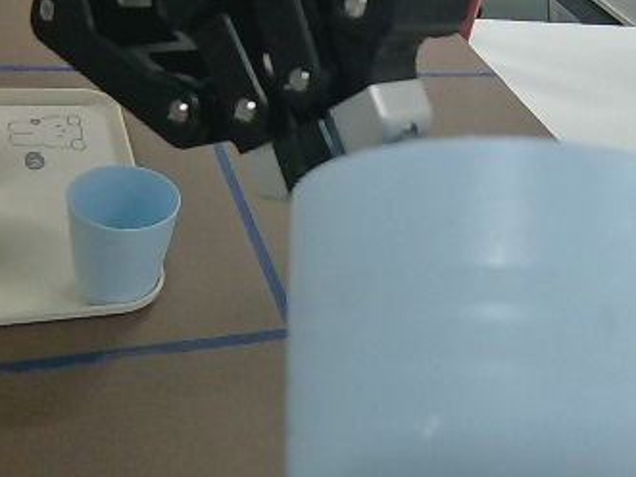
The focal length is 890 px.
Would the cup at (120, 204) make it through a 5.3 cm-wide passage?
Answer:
no
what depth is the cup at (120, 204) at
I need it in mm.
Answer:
roughly 659 mm
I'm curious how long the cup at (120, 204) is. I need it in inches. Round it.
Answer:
roughly 4 in
